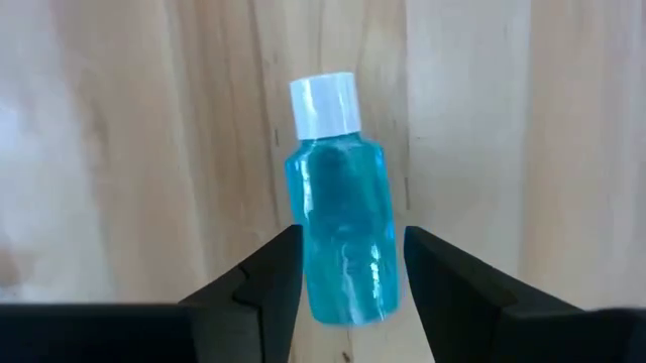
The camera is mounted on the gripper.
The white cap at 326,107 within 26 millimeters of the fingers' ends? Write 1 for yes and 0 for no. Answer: 0
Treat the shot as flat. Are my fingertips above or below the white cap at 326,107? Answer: below
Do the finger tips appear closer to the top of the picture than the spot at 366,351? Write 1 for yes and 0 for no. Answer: 1
